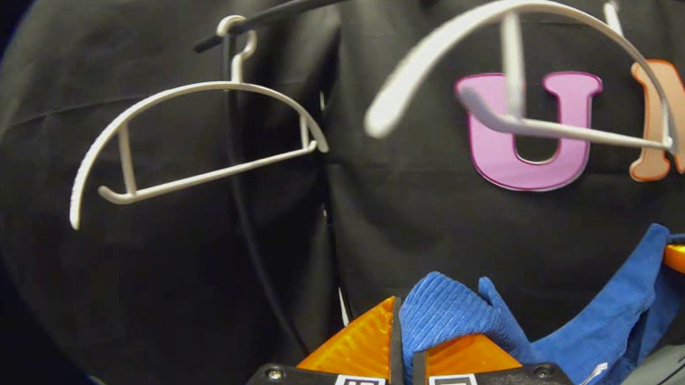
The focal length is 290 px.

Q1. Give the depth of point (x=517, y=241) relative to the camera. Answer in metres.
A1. 0.558 m

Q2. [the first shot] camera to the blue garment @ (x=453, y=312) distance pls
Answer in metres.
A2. 0.108 m

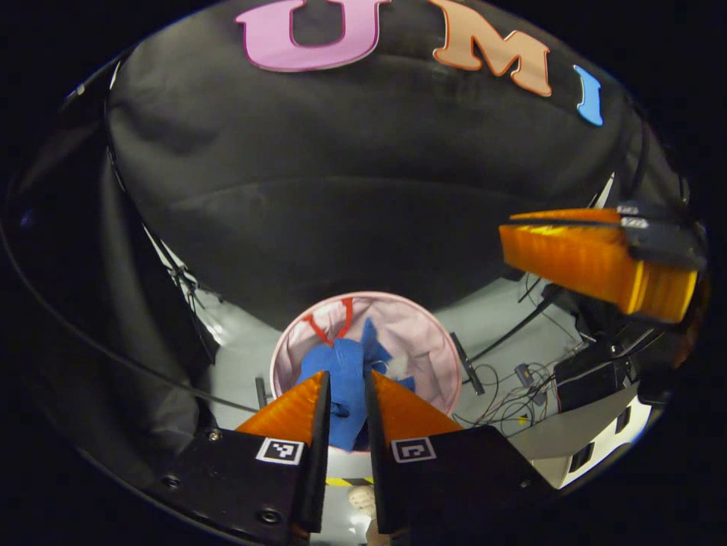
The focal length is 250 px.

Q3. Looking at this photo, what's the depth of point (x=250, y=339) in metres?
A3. 0.807 m

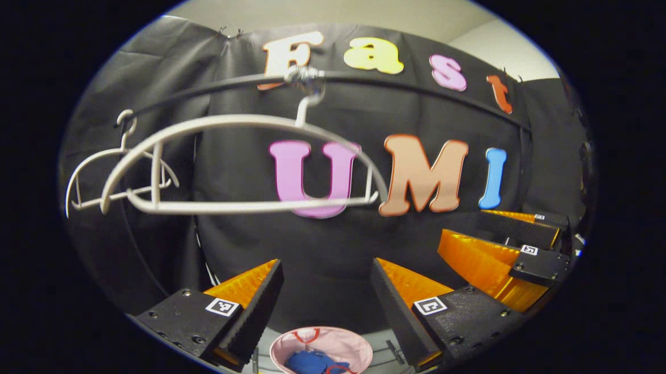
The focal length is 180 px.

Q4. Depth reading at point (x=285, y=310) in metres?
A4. 0.635 m

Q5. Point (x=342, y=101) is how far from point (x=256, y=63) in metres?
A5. 0.353 m

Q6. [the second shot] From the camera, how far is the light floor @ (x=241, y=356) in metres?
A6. 0.766 m

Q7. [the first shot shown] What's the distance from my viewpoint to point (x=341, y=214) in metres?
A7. 0.748 m

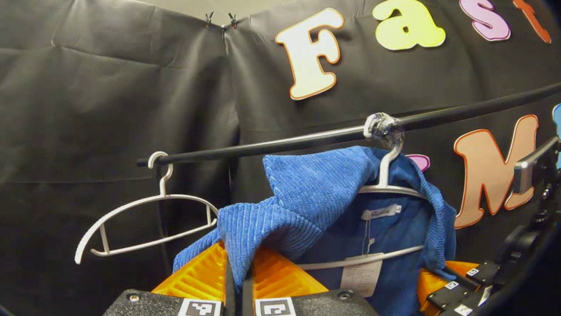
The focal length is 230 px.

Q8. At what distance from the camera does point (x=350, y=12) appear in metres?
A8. 0.594 m

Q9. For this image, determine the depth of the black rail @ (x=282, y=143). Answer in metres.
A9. 0.274 m

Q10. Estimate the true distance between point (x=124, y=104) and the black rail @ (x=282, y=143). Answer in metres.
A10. 0.461 m

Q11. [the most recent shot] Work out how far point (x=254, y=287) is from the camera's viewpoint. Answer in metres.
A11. 0.085 m

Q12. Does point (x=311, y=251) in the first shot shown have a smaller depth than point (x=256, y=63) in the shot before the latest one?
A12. No

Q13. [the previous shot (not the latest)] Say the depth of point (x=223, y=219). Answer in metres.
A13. 0.530 m

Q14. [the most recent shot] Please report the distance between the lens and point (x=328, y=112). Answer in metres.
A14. 0.648 m

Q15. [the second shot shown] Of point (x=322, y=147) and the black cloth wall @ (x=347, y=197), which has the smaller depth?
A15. Point (x=322, y=147)

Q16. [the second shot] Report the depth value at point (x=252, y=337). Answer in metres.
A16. 0.811 m

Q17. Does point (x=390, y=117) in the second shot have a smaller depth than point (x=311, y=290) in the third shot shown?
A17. Yes

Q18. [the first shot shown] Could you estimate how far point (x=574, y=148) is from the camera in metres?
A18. 0.434 m

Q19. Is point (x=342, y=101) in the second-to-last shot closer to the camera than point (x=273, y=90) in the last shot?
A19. Yes

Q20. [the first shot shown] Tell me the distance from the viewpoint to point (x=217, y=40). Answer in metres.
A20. 0.254 m

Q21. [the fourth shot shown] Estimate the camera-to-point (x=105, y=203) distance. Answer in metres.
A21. 0.393 m

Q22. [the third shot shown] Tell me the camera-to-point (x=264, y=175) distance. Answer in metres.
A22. 0.512 m

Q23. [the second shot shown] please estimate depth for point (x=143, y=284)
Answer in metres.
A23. 0.453 m

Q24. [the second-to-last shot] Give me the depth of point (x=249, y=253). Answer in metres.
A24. 0.561 m

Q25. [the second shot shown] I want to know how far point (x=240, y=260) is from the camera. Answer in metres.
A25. 0.582 m

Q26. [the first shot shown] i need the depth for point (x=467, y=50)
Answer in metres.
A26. 0.485 m

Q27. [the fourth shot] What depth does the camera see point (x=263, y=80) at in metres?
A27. 0.765 m

